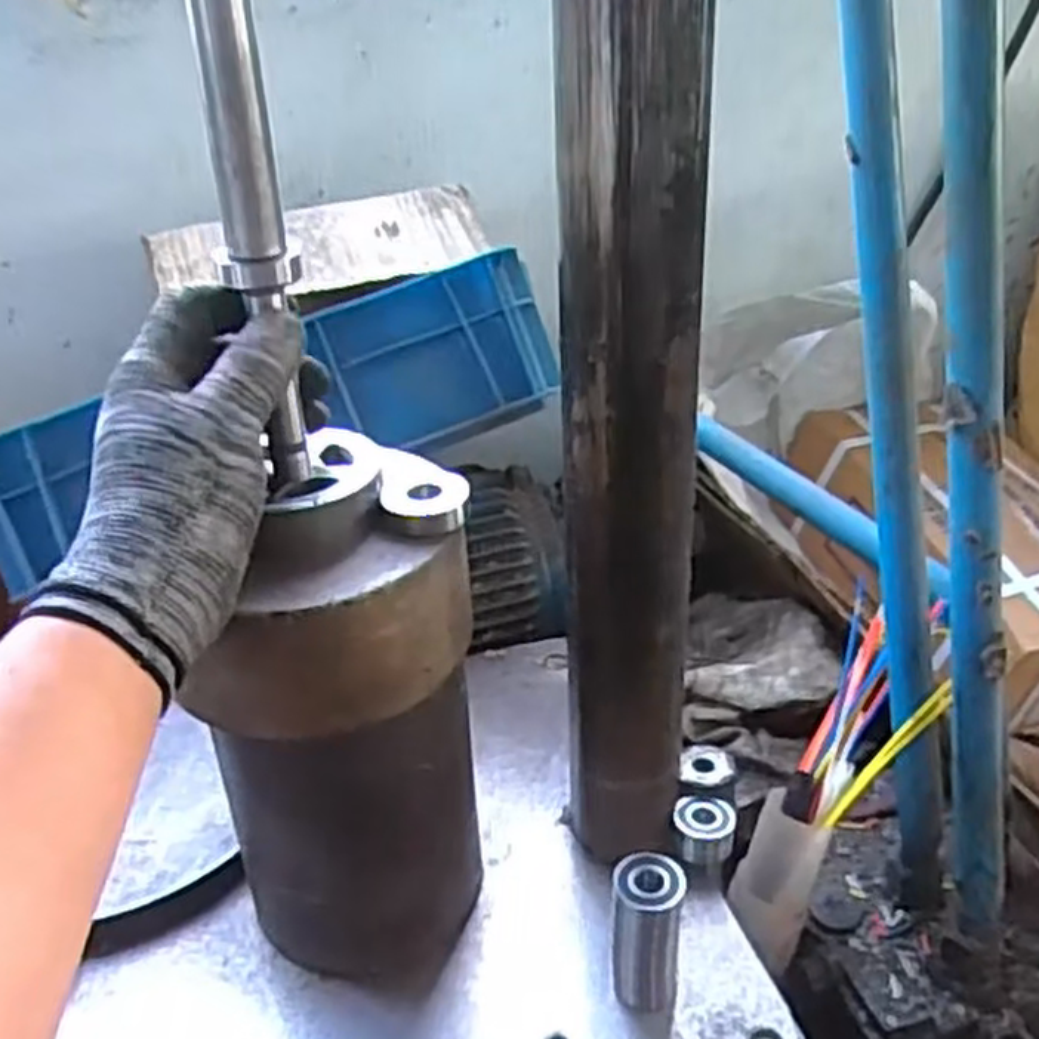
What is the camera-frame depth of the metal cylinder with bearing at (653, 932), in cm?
53.1
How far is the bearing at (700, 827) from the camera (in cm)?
62.0
